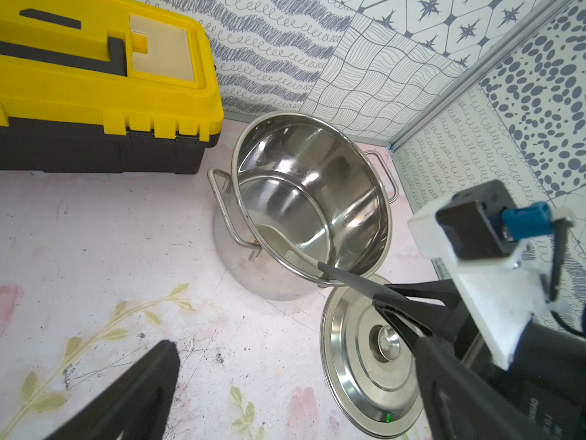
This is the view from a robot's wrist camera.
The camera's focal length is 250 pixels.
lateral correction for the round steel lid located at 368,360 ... Right
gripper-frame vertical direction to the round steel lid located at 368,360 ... Down
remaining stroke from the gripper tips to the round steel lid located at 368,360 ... 9.0 inches
